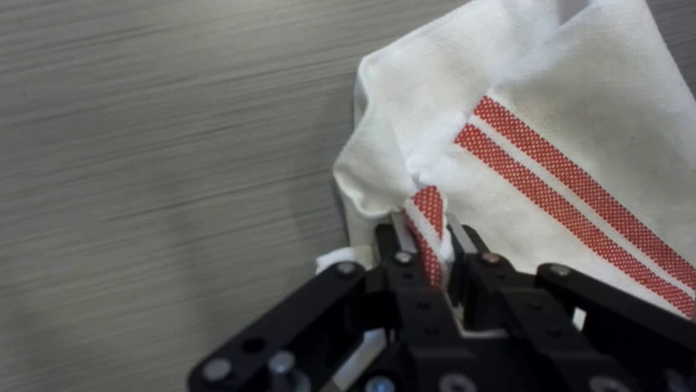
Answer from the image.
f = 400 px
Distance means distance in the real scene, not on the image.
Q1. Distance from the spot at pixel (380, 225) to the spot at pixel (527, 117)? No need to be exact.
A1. 78 mm

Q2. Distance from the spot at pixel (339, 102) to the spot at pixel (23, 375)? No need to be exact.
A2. 177 mm

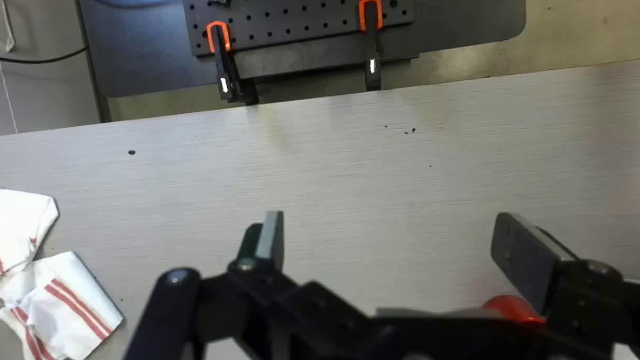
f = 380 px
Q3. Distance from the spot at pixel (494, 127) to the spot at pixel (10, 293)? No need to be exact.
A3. 839 mm

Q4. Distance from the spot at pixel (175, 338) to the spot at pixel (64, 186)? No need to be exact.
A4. 690 mm

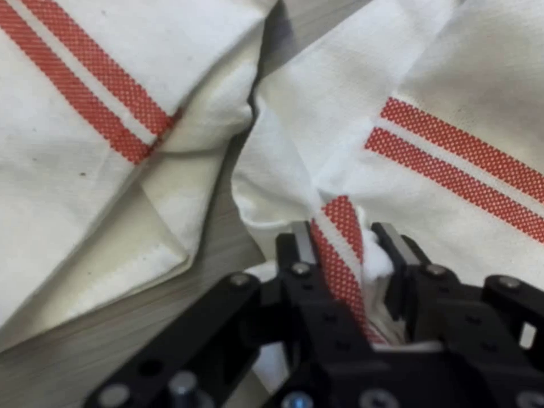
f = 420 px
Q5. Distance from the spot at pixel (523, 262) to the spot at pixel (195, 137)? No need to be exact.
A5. 136 mm

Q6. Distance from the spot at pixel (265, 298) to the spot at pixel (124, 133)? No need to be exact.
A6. 83 mm

